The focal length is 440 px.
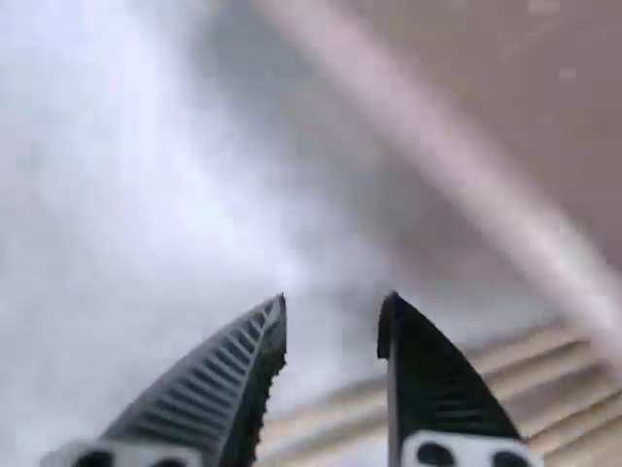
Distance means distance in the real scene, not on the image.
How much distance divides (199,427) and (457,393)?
0.052m

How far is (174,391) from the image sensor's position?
0.090 metres

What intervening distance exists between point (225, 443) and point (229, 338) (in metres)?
0.031

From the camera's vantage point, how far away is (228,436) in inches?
3.21

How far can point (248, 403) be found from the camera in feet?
0.302

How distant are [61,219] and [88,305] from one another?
29 mm

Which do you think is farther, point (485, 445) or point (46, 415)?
point (46, 415)

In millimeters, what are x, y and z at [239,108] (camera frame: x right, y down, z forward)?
(-21, -38, 132)

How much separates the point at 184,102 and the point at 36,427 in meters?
0.119

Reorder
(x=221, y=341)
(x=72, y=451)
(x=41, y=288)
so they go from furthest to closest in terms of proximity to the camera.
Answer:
(x=41, y=288) > (x=221, y=341) > (x=72, y=451)

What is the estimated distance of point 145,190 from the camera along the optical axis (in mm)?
137

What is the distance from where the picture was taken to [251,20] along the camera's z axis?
127mm

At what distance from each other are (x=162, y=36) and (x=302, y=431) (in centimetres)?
13.0

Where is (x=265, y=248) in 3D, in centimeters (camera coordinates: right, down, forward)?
(-1.4, 0.4, 13.8)

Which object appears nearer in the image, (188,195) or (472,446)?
(472,446)

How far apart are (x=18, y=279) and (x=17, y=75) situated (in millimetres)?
64

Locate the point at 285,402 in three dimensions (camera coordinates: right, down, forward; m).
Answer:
(-0.008, 0.054, 0.143)

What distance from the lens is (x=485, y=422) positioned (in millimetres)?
83

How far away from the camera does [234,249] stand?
0.453 ft

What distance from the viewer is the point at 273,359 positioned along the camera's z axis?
11.4 centimetres

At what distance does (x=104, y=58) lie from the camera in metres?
0.132

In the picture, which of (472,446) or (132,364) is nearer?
(472,446)

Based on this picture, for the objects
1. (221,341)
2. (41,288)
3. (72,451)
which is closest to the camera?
(72,451)
